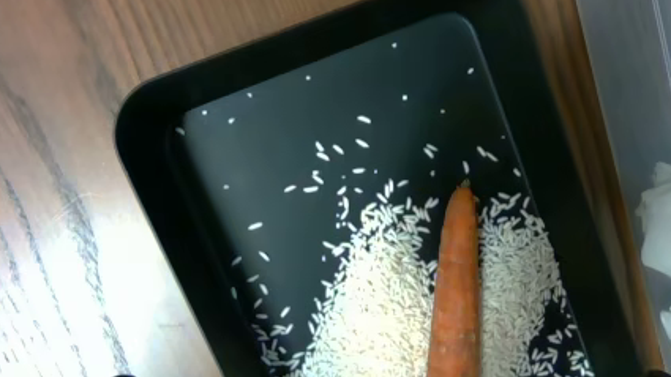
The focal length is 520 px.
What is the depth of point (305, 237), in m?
0.264
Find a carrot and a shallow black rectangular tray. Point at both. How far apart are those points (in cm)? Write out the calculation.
Carrot: pixel (452, 363), depth ≈ 25.6 cm
Shallow black rectangular tray: pixel (420, 59), depth ≈ 26.2 cm
Gap in the image plane ≈ 15.5 cm
Depth gap = 26.2 - 25.6 = 0.6 cm
Straight-line distance = √(gap in the image plane² + depth gap²) = √(15.5² + 0.6²) = 15.5 cm
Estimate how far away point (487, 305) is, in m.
0.281
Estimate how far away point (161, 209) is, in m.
0.235
